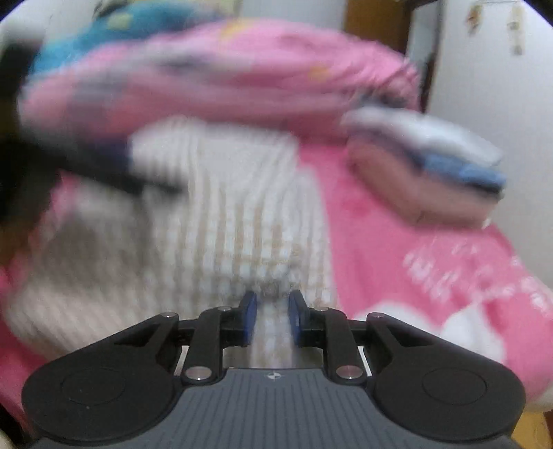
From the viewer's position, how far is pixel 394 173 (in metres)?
0.357

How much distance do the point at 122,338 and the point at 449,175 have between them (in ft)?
1.270

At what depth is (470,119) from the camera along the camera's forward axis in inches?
40.09

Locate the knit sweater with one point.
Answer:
[221, 214]

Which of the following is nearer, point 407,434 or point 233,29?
point 407,434

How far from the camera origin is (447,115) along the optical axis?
1.209m

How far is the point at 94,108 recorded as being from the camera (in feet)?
1.256

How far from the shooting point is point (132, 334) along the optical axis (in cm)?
7.4

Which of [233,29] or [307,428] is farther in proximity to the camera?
[233,29]

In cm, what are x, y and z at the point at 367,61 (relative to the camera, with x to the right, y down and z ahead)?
(28.0, -53.9, 59.8)

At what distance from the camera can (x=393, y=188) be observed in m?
0.374

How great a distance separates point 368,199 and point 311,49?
1.461 ft

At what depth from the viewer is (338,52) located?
535mm

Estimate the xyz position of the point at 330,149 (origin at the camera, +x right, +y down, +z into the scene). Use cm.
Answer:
(13.5, -22.2, 58.0)

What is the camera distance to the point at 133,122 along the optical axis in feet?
1.460

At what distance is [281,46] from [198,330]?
24.16 inches

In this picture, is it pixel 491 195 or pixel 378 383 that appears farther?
pixel 491 195

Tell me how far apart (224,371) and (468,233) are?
1.299 feet
